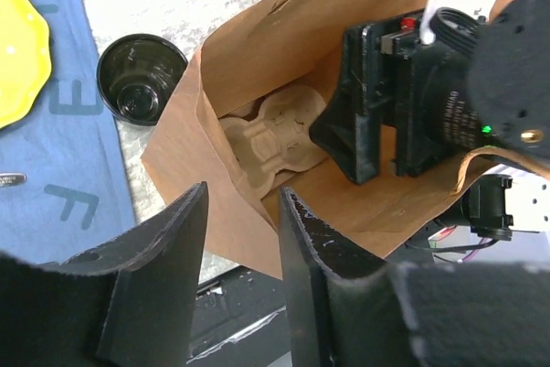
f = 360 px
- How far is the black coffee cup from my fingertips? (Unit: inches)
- 11.6 inches
